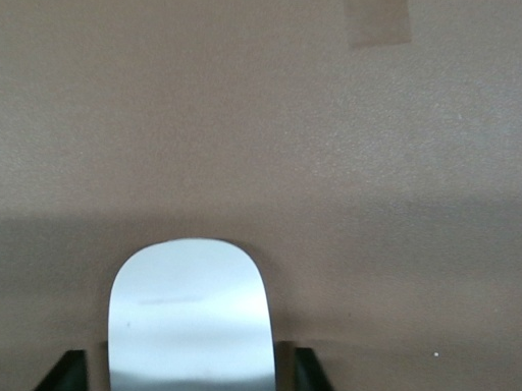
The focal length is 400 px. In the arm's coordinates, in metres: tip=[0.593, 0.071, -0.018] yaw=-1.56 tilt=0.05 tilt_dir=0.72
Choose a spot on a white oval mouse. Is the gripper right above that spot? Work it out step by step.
White oval mouse: pixel (191, 319)
Where the gripper would land: (191, 360)
Offset right in the picture: about 0.003 m
Offset up in the picture: about 0.025 m
Picture right, in the arm's axes = (cos(yaw), sin(yaw)) = (cos(-1.56), sin(-1.56)) = (0.011, -1.000)
Picture up, in the arm's axes = (-sin(yaw), cos(yaw)) = (1.000, 0.011)
Move = offset right * picture right + offset up * picture up = 0.003 * (0.011, -1.000) + 0.025 * (1.000, 0.011) = (0.025, -0.003) m
Target = tip + move = (0.593, 0.071) + (0.025, -0.003) = (0.618, 0.068) m
Distance to move = sqrt(0.025^2 + (-0.003)^2) = 0.025 m
Lined up (within 0.02 m)? 0.025 >= 0.02, so no
